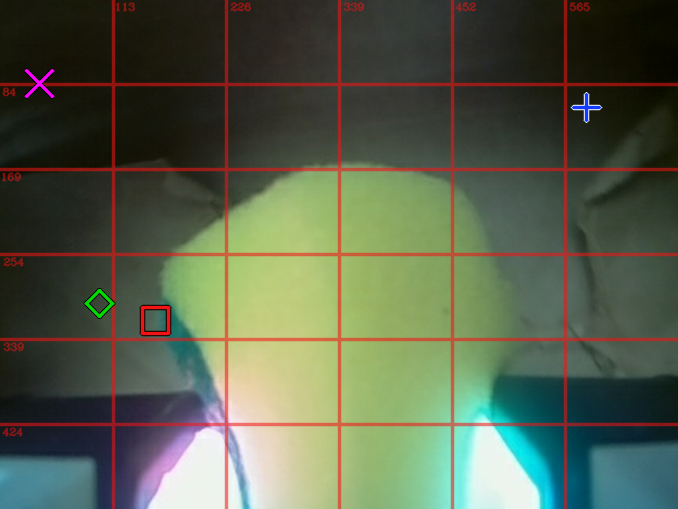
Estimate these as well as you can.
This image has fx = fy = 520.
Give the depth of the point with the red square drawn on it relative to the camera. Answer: The depth is 15.2 cm.
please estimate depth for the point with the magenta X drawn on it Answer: Approximately 13.6 cm.
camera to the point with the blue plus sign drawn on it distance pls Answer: Approximately 13.5 cm.
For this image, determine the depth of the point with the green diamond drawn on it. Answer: That's 15.4 cm.
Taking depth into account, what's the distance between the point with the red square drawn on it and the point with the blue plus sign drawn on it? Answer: They're about 13.4 cm apart.
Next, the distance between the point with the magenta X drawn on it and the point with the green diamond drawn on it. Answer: Around 6.5 cm, point to point.
